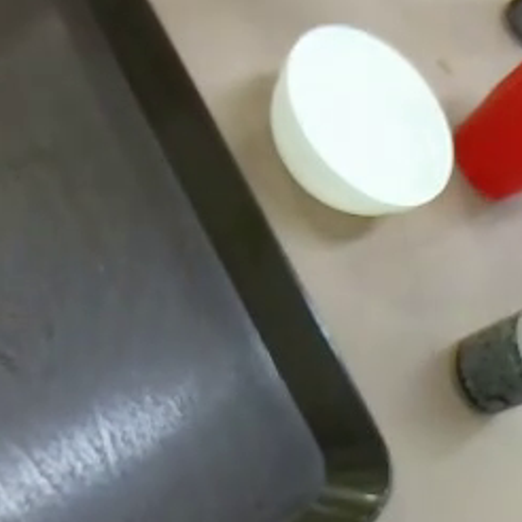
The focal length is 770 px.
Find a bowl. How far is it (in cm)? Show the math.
Pixel: (359, 122)
Edge pixels: (286, 55), (429, 198)
Span in the image = √((429 - 286)² + (198 - 55)²) = 202 px
Actual span ≈ 10.8 cm
Distance = focal length × actual span / span in the image = 770 × 10.8 / 202 = 41.2 cm
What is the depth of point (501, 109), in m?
0.476
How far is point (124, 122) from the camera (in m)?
0.365
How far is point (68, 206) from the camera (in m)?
0.332
